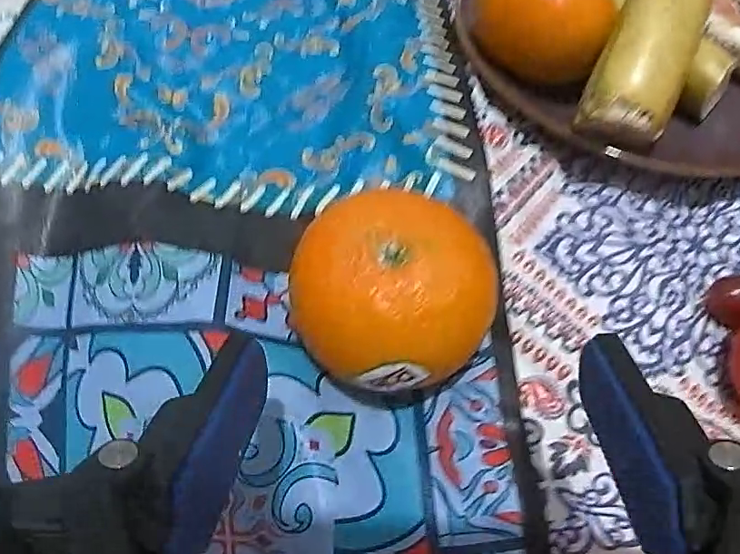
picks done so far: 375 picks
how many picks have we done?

375 picks

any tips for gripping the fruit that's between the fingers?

Close slowly around its sides and use light force so the peel doesn't get bruised.

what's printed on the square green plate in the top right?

That plate is brown and rounded, not square and green.

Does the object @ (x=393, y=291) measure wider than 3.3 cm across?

Yes.

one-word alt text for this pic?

Fruit

